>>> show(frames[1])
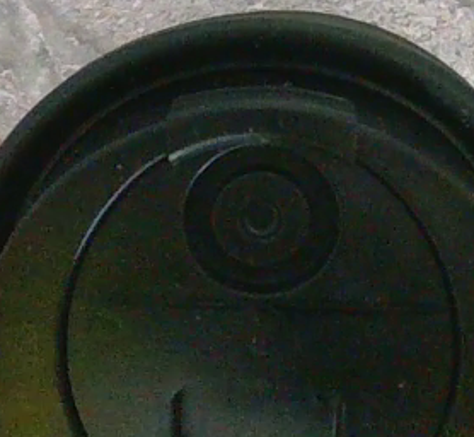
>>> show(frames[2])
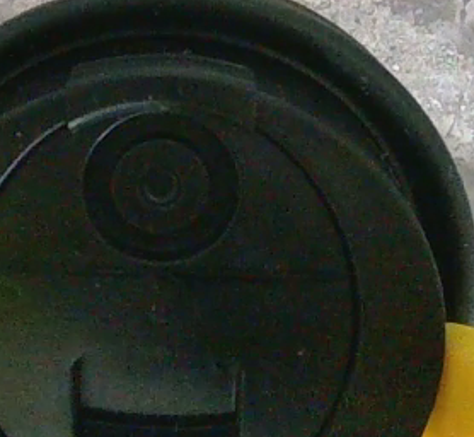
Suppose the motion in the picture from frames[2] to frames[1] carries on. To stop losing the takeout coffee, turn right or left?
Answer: right
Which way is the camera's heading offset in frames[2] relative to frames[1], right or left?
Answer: right
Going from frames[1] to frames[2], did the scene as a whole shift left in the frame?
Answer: yes
